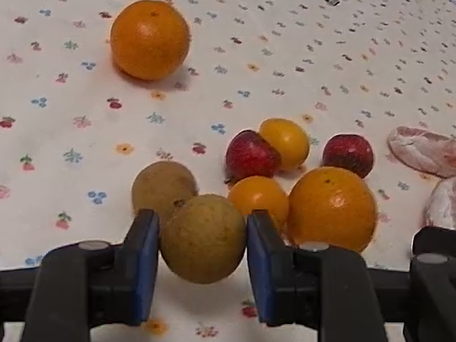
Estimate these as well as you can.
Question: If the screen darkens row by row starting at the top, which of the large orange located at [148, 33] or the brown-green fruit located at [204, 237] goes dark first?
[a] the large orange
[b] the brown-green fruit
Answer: [a] the large orange

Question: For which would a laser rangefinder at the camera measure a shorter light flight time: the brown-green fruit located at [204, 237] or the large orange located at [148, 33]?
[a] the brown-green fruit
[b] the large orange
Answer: [a] the brown-green fruit

